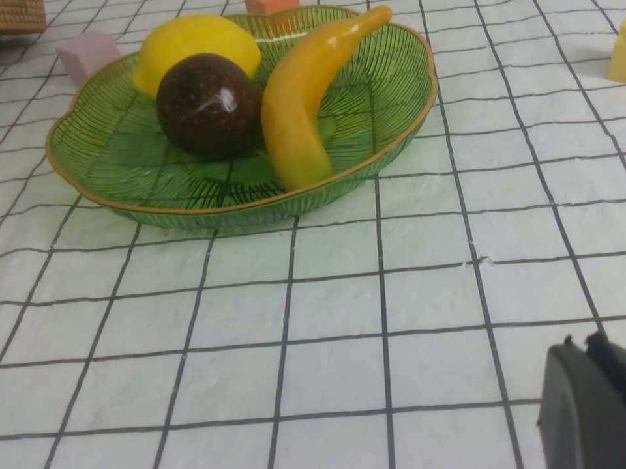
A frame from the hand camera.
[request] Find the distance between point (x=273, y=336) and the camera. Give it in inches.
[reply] Roughly 11.3 inches.
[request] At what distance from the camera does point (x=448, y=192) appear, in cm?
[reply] Its depth is about 34.5 centimetres.
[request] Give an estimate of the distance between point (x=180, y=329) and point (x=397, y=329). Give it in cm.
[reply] Best guess: 11.0 centimetres.
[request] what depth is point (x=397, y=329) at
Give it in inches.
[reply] Its depth is about 10.9 inches.
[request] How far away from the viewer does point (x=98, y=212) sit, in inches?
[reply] About 15.3 inches from the camera.
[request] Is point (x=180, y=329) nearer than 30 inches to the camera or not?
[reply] Yes
